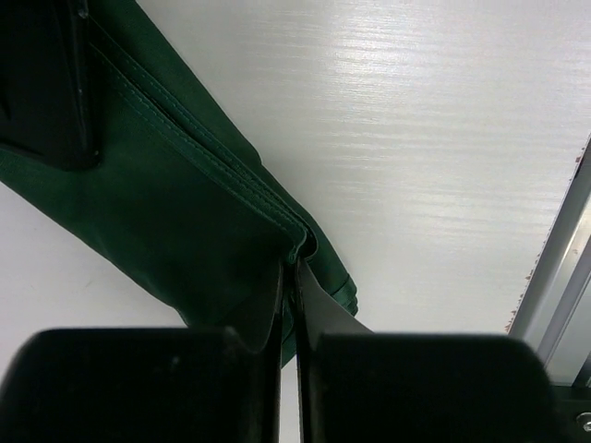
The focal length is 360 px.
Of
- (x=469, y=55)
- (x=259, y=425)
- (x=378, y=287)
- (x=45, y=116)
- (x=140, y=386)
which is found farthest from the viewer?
(x=378, y=287)

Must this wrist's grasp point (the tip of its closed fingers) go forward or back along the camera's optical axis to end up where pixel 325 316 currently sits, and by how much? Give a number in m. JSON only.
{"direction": "back", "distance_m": 0.061}

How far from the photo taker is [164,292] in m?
0.17

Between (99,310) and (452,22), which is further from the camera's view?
(99,310)

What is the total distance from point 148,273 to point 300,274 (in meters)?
0.08

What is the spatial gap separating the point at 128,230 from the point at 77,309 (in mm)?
64

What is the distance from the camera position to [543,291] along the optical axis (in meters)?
0.18

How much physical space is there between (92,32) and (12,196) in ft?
0.28

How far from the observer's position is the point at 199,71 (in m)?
0.14

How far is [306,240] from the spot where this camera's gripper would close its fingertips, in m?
0.02

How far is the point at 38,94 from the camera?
10.8 centimetres

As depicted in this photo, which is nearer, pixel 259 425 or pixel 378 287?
pixel 259 425

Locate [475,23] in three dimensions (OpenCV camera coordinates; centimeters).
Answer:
(6.6, -7.3, 13.1)

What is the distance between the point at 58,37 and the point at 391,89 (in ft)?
0.36

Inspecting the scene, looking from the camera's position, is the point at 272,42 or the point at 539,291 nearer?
the point at 272,42

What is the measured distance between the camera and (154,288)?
0.17 metres

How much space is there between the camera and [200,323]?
18.0 centimetres

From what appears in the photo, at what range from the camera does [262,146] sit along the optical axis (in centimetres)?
15.0

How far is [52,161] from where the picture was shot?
0.13 metres

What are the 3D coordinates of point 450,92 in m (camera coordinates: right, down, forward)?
(0.060, -0.051, 0.142)

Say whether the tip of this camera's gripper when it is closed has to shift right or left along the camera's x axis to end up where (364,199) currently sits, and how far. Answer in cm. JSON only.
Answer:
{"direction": "right", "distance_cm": 3.3}

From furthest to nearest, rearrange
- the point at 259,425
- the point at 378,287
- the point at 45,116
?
the point at 378,287, the point at 45,116, the point at 259,425

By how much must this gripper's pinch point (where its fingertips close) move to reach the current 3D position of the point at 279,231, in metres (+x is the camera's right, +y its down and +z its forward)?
(-0.004, -0.015, 0.009)

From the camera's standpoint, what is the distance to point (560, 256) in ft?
0.57

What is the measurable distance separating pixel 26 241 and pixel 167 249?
0.07 metres

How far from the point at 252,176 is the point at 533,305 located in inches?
6.22

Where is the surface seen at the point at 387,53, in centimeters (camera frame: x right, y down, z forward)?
(3.4, -6.4, 13.6)
